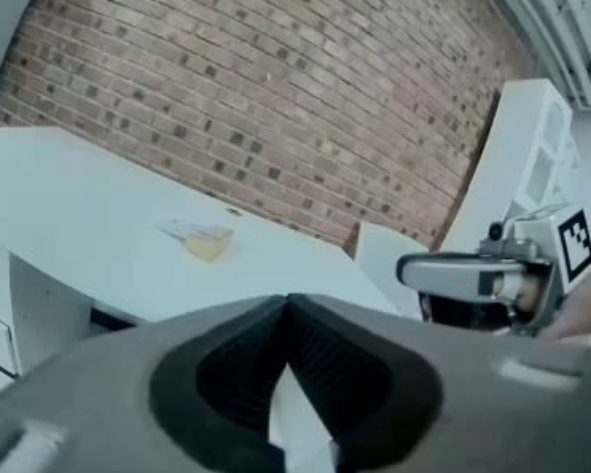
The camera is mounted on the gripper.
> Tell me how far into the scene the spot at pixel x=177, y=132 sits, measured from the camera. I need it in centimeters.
72.2 cm
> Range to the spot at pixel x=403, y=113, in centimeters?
90.6 cm
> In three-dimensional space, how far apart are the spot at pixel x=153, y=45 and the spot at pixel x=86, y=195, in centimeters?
58.5 cm
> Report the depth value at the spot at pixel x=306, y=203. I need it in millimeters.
953 mm
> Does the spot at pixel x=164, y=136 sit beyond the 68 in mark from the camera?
No
